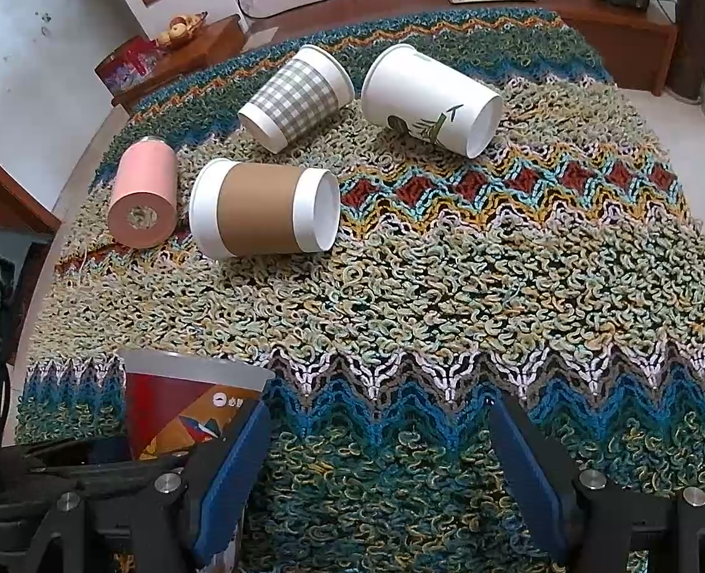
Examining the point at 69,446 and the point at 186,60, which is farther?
the point at 186,60

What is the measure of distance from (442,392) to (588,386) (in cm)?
8.2

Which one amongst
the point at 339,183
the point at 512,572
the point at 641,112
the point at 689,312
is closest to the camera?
the point at 512,572

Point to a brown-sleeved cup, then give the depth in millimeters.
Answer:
(266, 218), 219 millimeters

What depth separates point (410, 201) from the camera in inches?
10.16

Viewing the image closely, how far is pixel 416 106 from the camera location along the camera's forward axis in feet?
0.776

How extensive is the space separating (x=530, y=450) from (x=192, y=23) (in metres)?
1.704

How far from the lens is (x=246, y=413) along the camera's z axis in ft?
0.345

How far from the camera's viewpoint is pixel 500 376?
189mm

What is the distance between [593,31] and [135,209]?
4.913 ft

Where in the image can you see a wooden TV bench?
(610,12)

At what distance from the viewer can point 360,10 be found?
114.3cm

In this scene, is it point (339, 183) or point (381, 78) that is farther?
point (339, 183)

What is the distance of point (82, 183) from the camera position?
1883 millimetres

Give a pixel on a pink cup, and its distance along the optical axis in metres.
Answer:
[143, 193], 0.272 metres

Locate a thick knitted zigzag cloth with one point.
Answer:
(469, 301)

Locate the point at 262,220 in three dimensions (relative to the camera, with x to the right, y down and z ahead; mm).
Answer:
(-54, -40, 220)

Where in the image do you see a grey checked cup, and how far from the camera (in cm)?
(296,98), 28.1 cm

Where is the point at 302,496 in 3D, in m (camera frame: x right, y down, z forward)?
(-0.029, 0.116, 0.186)

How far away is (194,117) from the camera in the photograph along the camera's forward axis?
1.375 ft

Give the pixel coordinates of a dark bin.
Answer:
(696,36)

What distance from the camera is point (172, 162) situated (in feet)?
1.063

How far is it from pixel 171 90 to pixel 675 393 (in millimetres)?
695
